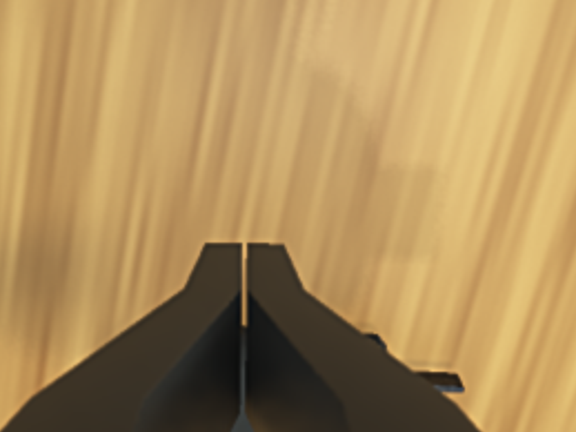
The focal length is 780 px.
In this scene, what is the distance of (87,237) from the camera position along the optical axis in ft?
0.56

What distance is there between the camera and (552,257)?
0.568ft

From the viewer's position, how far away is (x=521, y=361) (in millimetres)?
180

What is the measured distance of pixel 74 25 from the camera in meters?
0.16

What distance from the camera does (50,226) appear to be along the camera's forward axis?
0.558 ft

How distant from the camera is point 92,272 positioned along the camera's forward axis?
0.17 m
